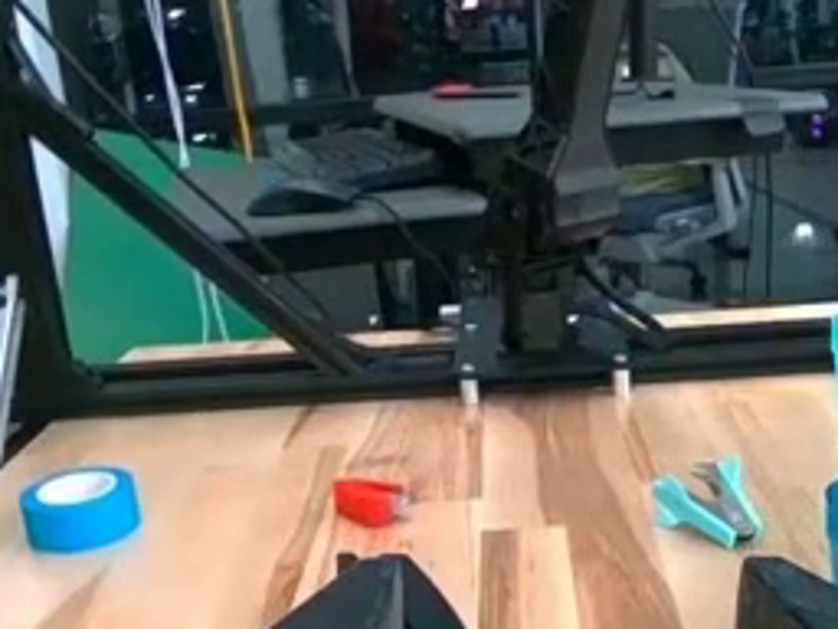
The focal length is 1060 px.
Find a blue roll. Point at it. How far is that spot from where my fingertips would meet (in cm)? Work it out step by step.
Where the fingertips would meet: at (590, 601), depth: about 10.9 cm
Blue roll: at (83, 499), depth: about 56.2 cm
Forward = object depth - fingertip depth = 56.2 - 10.9 = 45.3 cm
Right of the fingertips: about -22.5 cm
Down from the fingertips: about 2.4 cm
Total distance = sqrt(forward^2 + right^2 + down^2) = sqrt(45.3^2 + (-22.5)^2 + 2.4^2) = 50.6 cm
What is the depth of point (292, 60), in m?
3.468
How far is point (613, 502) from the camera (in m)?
0.582
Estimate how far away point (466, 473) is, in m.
0.630
